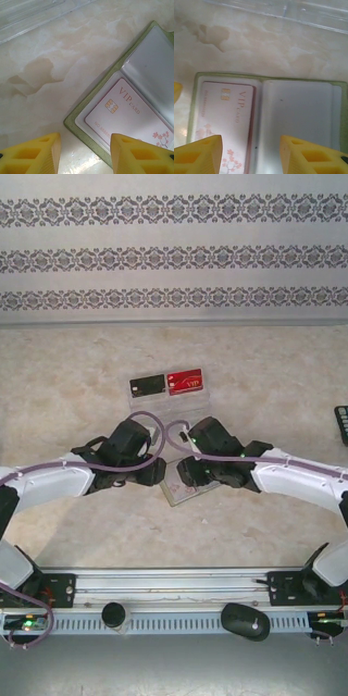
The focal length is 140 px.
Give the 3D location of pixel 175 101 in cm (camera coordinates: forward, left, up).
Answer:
(10.4, 6.6, -1.1)

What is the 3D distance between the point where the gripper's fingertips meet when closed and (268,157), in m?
0.051

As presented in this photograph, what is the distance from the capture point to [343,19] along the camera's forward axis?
0.504ft

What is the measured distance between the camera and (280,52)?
0.154m

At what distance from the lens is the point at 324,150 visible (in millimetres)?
72

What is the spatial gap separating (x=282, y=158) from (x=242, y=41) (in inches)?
4.84

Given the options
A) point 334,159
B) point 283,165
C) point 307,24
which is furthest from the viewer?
point 307,24

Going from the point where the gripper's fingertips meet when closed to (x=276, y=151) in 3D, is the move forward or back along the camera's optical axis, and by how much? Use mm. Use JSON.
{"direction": "forward", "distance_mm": 41}

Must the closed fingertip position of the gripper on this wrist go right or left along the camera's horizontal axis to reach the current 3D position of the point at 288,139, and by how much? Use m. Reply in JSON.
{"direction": "right", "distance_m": 0.022}

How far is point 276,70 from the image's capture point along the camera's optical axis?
152mm

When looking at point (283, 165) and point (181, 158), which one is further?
point (283, 165)

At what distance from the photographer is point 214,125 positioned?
14.1cm

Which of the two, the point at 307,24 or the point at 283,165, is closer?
the point at 283,165

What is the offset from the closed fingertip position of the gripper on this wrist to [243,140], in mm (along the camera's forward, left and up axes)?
(41, 10, -15)

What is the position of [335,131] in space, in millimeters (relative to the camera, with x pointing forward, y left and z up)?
(141, -72, -43)

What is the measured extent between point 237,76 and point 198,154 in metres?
0.098

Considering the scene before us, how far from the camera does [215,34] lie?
0.531ft

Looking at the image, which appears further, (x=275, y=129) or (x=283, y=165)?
(x=275, y=129)

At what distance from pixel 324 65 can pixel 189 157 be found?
0.141 meters

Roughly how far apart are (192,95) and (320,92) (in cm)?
13.6

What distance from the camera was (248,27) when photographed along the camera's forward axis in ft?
0.524

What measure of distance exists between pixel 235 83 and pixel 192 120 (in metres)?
0.064

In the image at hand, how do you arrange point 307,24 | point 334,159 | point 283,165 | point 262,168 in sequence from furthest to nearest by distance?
point 307,24
point 262,168
point 283,165
point 334,159

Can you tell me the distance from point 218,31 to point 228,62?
0.040 metres

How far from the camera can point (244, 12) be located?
6.39 inches

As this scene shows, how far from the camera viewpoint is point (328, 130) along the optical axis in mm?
141

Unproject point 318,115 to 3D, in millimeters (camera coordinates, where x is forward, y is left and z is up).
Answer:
(141, -55, -27)
